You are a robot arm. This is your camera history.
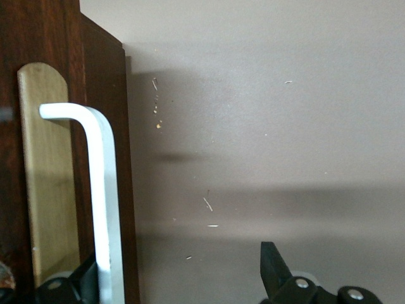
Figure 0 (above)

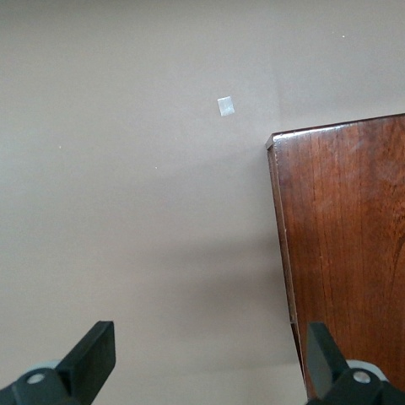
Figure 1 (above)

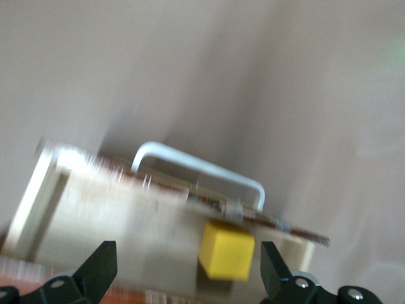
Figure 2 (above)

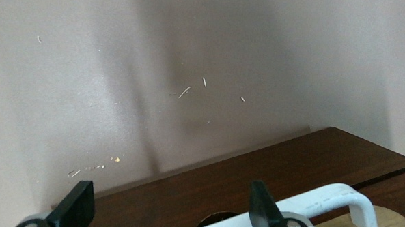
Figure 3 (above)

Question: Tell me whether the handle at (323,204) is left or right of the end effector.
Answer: right

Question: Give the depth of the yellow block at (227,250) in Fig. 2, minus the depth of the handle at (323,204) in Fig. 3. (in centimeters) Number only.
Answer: 13.5

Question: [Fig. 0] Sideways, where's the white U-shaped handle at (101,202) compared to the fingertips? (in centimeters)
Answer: 3.9 to the left

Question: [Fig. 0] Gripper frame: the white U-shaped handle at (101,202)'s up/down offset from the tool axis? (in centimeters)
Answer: 4.3 up

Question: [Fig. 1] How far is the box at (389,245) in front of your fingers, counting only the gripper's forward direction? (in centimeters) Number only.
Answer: 21.4

